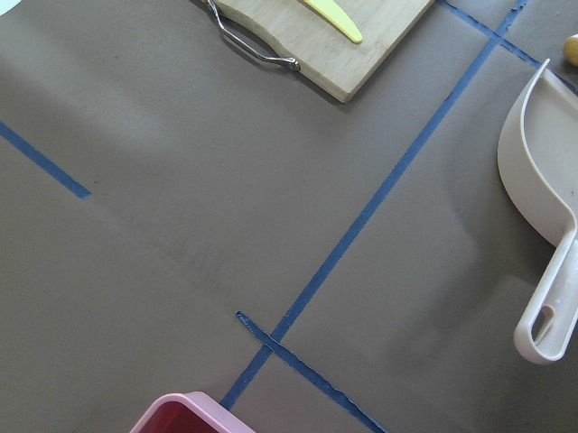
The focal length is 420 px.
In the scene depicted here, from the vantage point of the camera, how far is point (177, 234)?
0.369m

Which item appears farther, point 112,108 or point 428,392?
point 112,108

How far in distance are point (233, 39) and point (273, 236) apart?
20.8 centimetres

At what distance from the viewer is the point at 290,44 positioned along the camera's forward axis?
0.416 metres

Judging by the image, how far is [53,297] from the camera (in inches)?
13.62

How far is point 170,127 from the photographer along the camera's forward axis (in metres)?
0.395

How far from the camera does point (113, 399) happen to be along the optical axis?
1.082 feet

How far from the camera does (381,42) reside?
16.74 inches

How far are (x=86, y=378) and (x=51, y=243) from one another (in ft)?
0.382

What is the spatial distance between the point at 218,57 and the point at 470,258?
311mm

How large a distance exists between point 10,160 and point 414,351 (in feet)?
1.290

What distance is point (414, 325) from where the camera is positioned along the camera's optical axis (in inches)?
14.41

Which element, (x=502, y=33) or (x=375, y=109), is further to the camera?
(x=502, y=33)

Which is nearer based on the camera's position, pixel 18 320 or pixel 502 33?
pixel 18 320

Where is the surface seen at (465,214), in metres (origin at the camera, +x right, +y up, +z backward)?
(0.167, 0.004, -0.398)

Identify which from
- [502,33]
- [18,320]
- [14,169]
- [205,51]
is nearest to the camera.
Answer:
[18,320]

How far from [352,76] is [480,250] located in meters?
0.206

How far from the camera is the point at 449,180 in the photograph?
1.332 ft

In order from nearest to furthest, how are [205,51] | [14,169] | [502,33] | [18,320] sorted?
[18,320] → [14,169] → [205,51] → [502,33]

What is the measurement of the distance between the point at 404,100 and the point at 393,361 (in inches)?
9.92

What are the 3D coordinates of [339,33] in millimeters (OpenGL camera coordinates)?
(50, 187, -423)

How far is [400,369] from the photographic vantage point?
0.355m

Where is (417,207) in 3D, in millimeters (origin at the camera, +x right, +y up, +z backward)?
(121, 10, -396)
